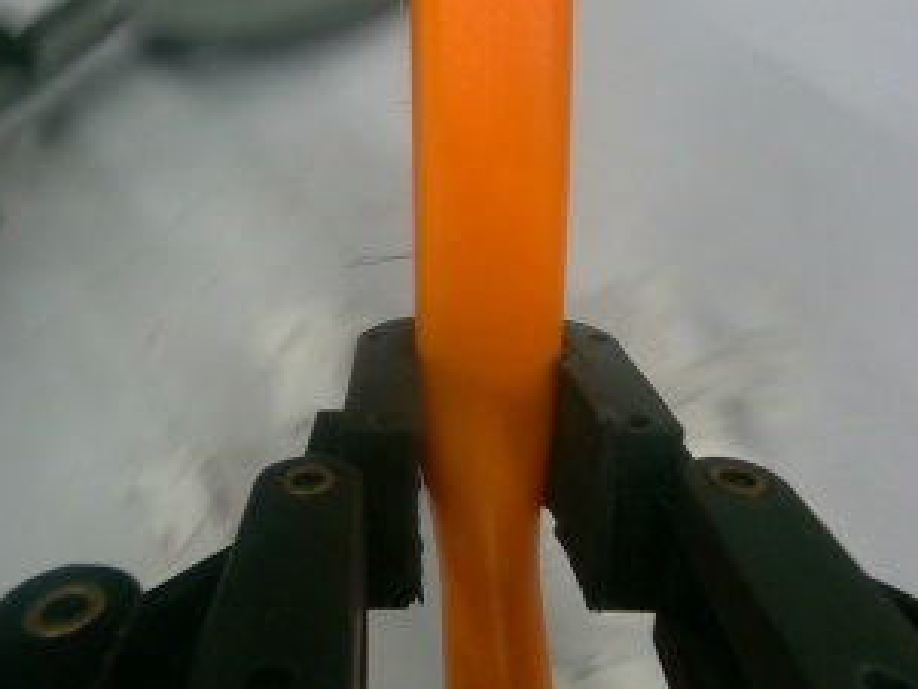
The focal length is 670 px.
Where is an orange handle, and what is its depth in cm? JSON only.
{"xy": [489, 16], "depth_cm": 8.2}
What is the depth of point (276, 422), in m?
0.242
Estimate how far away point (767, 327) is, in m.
0.213
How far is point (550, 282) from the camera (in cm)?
9.0
